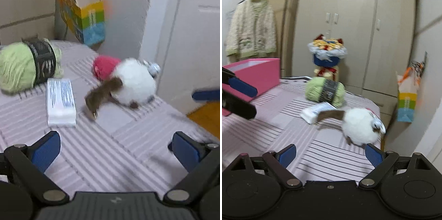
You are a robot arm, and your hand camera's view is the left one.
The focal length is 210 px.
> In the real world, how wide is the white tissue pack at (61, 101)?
4.2 cm
